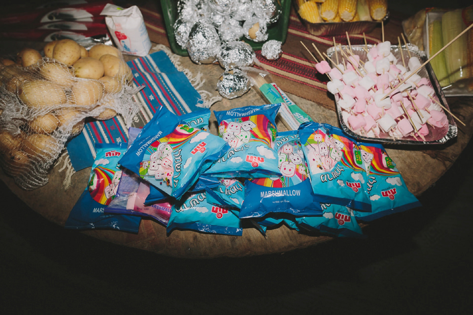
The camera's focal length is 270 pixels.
the blue packaging plastic near (333, 165) ↔ the blue marshmallow packet near (172, 153) distance: 324 millimetres
object width the corn on the cob near (456, 47): 57 millimetres
max dimension of the blue packaging plastic near (333, 165): 206 millimetres
